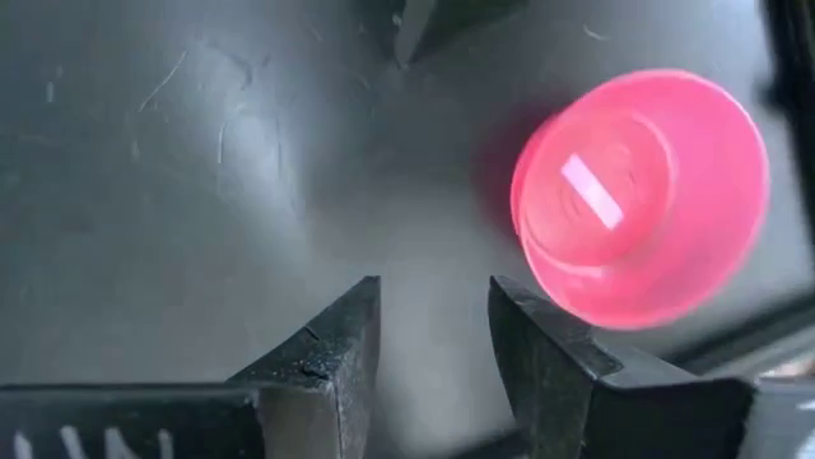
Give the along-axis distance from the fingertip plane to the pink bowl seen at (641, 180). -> roughly 14 cm
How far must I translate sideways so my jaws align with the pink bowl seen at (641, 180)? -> right 12 cm
